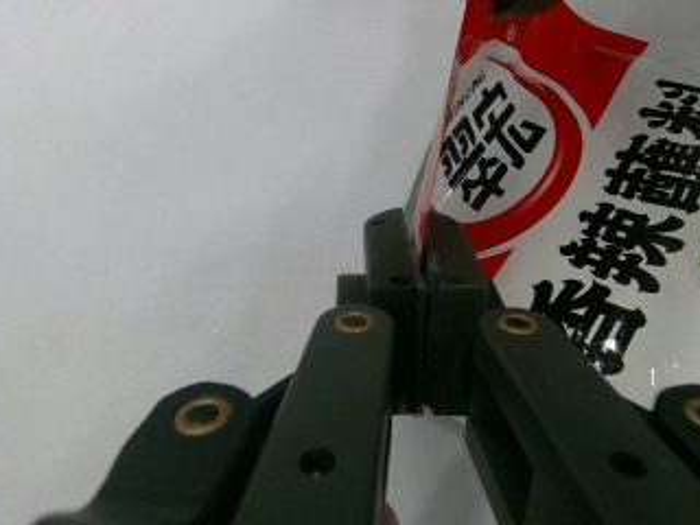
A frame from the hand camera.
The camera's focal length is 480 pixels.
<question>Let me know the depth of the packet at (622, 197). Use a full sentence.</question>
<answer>The camera is separated from the packet at (622, 197) by 13.4 centimetres.</answer>
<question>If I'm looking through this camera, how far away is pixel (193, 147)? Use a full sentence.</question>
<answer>The camera sees pixel (193, 147) at a depth of 18.9 centimetres.</answer>
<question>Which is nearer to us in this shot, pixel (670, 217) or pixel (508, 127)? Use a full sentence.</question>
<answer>Looking at pixel (670, 217) and pixel (508, 127), the camera sits closer to pixel (670, 217).</answer>
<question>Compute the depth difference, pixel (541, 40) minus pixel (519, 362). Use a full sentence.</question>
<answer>Along the optical axis, pixel (541, 40) is offset behind pixel (519, 362) by 10.7 centimetres.</answer>
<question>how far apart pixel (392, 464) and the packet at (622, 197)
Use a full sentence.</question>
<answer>The direct distance between pixel (392, 464) and the packet at (622, 197) works out to 9.9 centimetres.</answer>
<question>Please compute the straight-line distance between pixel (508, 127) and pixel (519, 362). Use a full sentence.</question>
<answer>The direct distance between pixel (508, 127) and pixel (519, 362) works out to 11.3 centimetres.</answer>
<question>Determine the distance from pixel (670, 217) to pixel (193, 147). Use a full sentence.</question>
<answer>distance from pixel (670, 217) to pixel (193, 147) is roughly 16.5 centimetres</answer>
